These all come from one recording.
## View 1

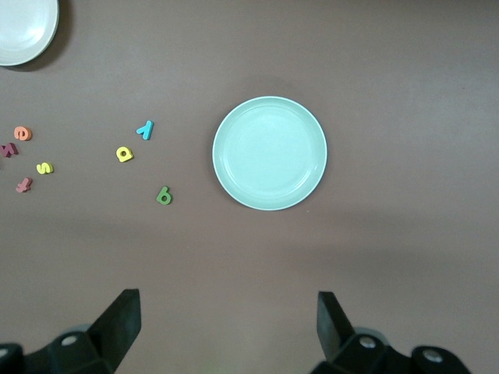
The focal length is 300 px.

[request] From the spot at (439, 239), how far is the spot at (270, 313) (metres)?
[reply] approx. 0.355 m
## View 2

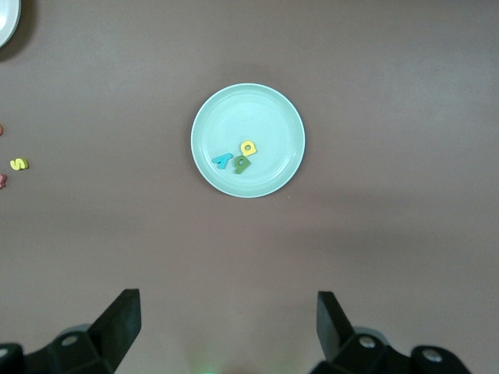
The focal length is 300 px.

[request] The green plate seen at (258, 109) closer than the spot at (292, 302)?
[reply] yes
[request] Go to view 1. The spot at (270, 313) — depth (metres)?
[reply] approx. 0.603 m
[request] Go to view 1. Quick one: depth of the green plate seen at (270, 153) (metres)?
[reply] approx. 0.543 m
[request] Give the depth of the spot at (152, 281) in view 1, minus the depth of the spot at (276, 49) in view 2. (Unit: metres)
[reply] 0.085 m
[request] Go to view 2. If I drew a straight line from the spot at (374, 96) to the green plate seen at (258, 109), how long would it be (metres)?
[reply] approx. 0.209 m
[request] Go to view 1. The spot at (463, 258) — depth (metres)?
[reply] approx. 0.570 m
